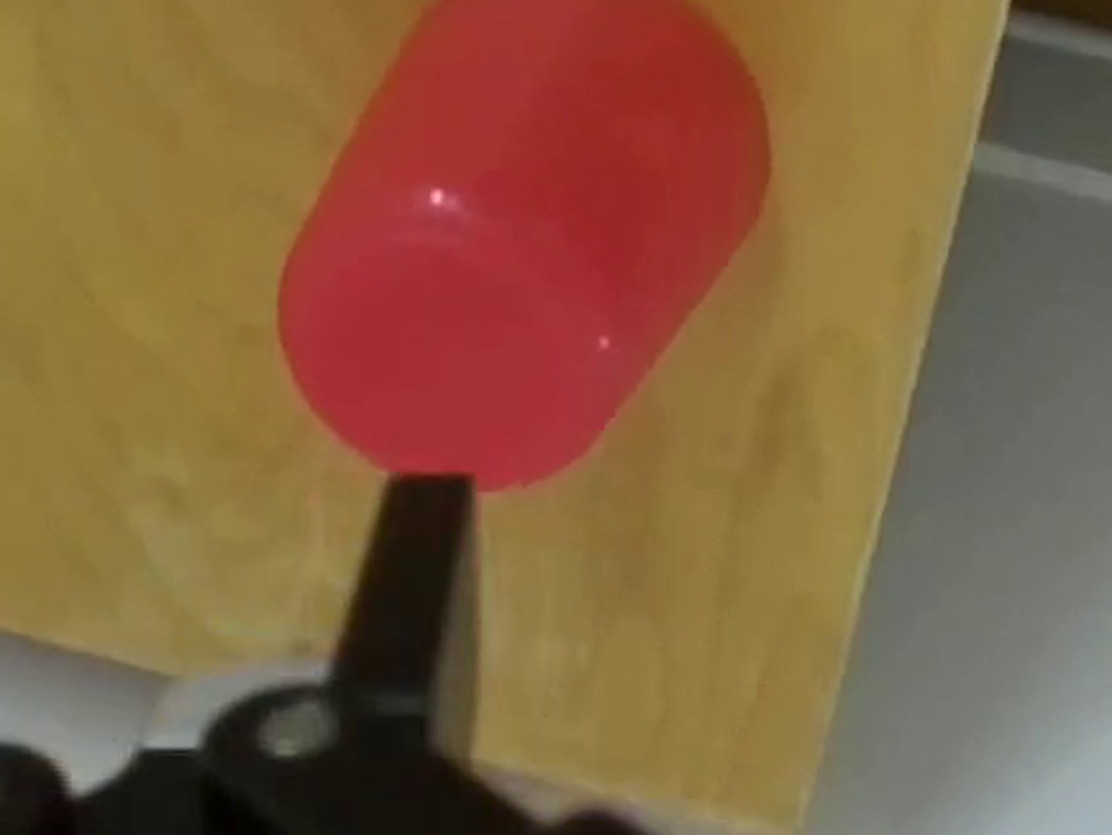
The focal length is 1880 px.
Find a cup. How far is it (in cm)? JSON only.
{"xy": [529, 213], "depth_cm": 28.8}
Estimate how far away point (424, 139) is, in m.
0.301
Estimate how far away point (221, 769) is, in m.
0.110
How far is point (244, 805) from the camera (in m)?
0.108
